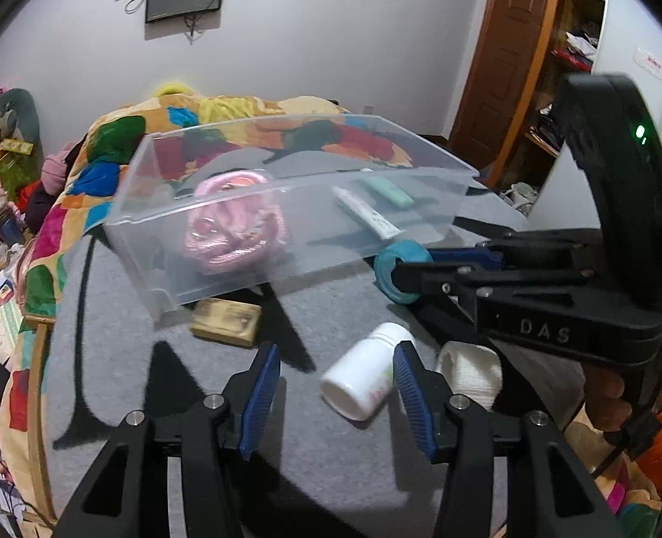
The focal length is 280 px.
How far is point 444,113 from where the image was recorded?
6.789 ft

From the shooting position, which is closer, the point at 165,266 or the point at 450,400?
the point at 450,400

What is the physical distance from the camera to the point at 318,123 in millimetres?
267

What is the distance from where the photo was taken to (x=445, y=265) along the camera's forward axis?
0.135m

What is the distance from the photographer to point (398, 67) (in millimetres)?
1589

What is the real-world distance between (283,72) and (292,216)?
168.0 cm

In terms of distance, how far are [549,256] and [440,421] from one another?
121mm

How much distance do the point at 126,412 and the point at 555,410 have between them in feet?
0.860

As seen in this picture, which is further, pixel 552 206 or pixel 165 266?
pixel 552 206

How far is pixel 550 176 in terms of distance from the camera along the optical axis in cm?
94.0

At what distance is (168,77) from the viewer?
105.5 centimetres

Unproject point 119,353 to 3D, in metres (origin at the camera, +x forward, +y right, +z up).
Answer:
(0.128, -0.129, -0.050)

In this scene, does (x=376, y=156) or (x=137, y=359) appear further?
(x=376, y=156)

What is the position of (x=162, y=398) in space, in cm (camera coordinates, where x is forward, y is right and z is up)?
(11.7, -9.0, -6.8)

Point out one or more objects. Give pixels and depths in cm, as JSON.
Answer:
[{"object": "white bottle", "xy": [365, 380], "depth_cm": 11.2}]

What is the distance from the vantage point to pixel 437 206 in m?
0.205

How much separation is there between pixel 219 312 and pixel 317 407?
0.247 ft

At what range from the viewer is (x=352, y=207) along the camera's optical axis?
169 millimetres
